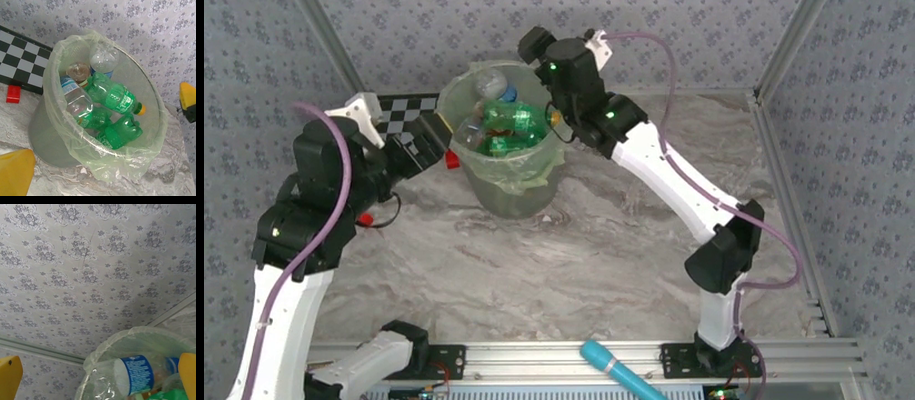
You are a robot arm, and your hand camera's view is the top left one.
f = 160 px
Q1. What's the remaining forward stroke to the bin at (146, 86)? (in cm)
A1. 32.3 cm

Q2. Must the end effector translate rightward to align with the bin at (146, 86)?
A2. Yes

